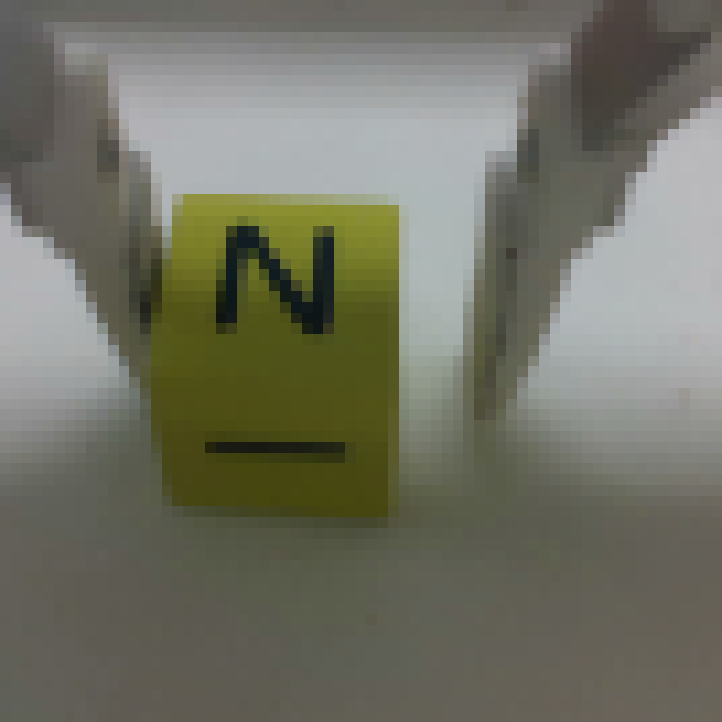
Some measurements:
Query: How much more depth does the spot at (231, 80) have than the spot at (102, 210)?
Result: 8.1 cm.
Query: How far back from the lens is the spot at (70, 673)?
Result: 15.9 cm.
Query: What is the Euclidean distance between the spot at (231, 80) and the spot at (70, 673)?
Result: 13.1 cm.
Query: What's the camera depth reading for the spot at (468, 199)?
Result: 21.9 cm.
Query: Estimate the real-world distance between the spot at (80, 587) and the spot at (199, 102).
Result: 11.1 cm.
Query: Compute the depth of the spot at (199, 102) in camera coordinates.
Result: 23.5 cm.
Query: How distant is the spot at (468, 199) from the spot at (479, 673)?
Result: 9.6 cm.
